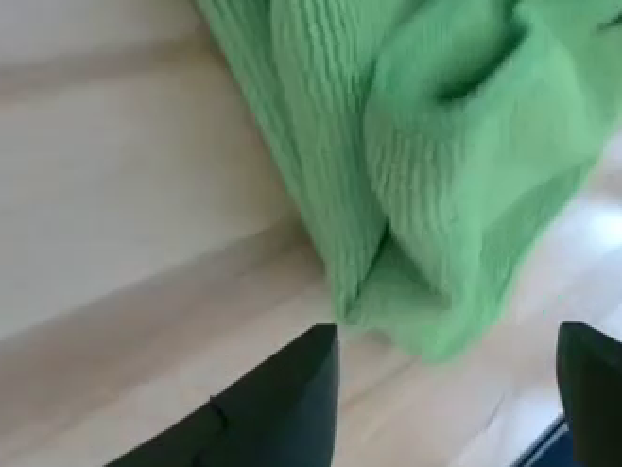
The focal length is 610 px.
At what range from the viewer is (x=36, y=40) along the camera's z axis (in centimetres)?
11.1

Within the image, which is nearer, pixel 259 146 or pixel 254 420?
pixel 254 420

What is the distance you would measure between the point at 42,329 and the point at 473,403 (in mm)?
185

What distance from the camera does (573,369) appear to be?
93mm

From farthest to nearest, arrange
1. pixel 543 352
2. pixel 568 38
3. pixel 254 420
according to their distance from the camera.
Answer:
pixel 543 352
pixel 568 38
pixel 254 420

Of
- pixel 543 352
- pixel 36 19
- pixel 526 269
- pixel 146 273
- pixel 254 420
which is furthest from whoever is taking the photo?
pixel 543 352

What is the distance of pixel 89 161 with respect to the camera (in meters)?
0.12

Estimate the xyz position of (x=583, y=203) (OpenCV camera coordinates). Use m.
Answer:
(0.125, -0.014, 0.268)

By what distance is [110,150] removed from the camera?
12.4 centimetres

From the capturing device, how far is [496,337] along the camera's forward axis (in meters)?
0.25

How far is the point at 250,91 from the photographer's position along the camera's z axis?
0.14 m

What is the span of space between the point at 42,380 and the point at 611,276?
0.29m

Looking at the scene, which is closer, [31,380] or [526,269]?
[31,380]

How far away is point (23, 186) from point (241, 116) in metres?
0.05

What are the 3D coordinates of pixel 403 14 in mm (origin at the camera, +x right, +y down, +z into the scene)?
(22, -51, 141)

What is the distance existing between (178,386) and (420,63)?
0.10m

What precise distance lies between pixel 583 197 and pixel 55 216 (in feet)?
0.74

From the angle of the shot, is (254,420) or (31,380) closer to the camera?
(254,420)

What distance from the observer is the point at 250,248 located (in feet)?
0.50

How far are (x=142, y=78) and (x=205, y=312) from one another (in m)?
0.06

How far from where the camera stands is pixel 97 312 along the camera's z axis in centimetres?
13.3

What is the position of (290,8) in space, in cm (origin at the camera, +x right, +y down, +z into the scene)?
(-0.4, -4.4, 12.2)

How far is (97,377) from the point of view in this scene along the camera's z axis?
0.14m
